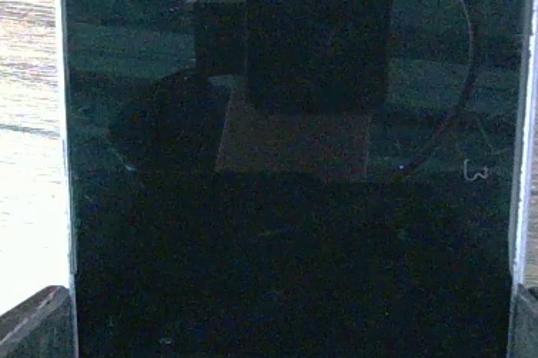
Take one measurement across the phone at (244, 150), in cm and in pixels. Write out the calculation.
Physical size ≈ 7.2 cm
Edges: (66, 150), (530, 150)
Size in pixels = 530 - 66 = 464 px
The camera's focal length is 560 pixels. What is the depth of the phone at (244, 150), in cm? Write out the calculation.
Distance from the camera = focal length · physical size / size in pixels = 560 · 7.2 / 464 = 8.7 cm
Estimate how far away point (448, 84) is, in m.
0.084
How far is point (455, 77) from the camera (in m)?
0.084
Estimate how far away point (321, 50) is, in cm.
8.4
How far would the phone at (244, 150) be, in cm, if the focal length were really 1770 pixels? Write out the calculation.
Distance from the camera = focal length · physical size / size in pixels = 1770 · 7.2 / 464 = 27.5 cm
